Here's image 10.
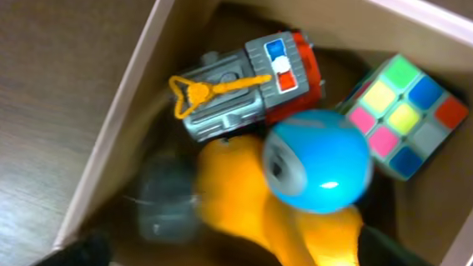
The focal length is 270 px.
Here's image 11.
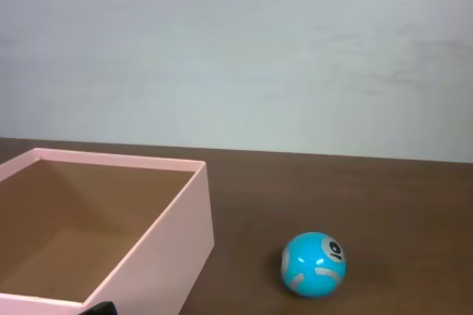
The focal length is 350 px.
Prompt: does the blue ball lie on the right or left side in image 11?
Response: right

